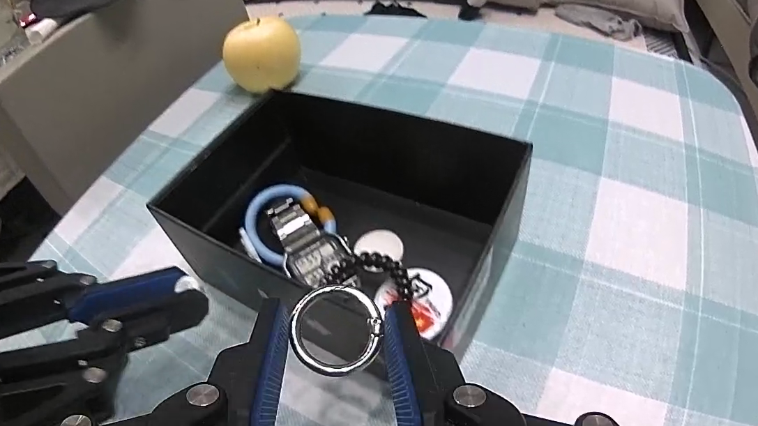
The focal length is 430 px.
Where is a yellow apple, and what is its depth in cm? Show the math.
Position in the image: (261, 54)
Opposite edges: (223, 63), (301, 47)
Apparent size = sqrt((301 - 223)**2 + (63 - 47)**2) = 80 px
Actual size ~ 7.4 cm
Distance from the camera = focal length * actual size / apparent size = 430 * 7.4 / 80 = 39.8 cm
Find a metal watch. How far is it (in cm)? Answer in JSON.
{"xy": [308, 242], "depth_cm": 24.8}
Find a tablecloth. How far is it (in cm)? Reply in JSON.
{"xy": [639, 207], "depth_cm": 23.8}
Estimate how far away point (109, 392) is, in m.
0.121
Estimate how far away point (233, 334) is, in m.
0.239
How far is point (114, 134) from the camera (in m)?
0.449
